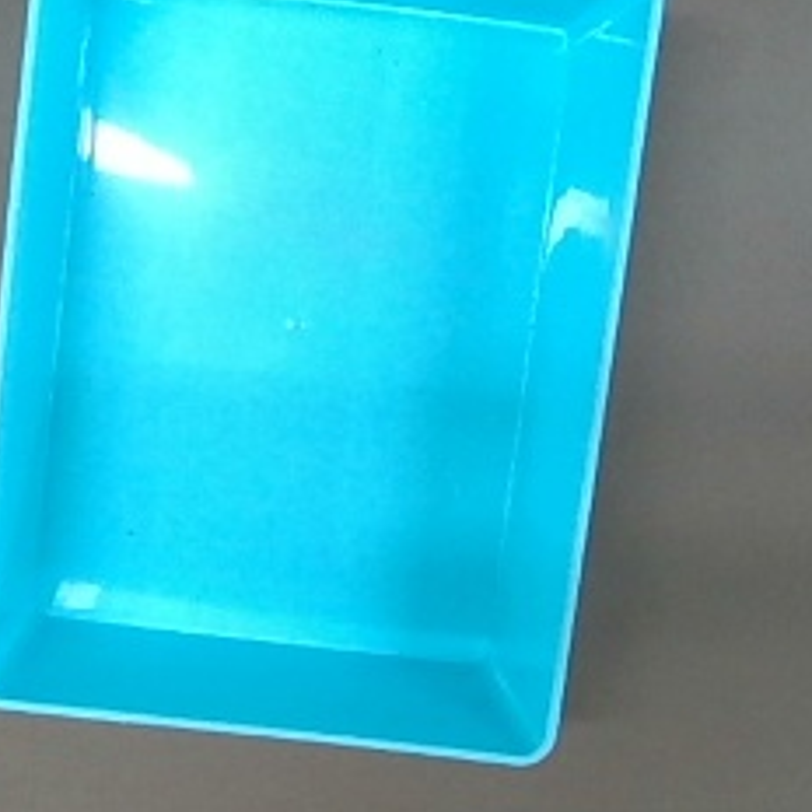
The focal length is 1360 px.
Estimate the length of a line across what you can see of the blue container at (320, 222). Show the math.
Physical span ~ 24.8 cm
Edges: (0, 299), (608, 368)
Span in pixels = sqrt((608 - 0)**2 + (368 - 299)**2) = 612 px
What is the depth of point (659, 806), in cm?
66.0
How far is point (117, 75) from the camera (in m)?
0.619
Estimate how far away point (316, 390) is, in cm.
63.6
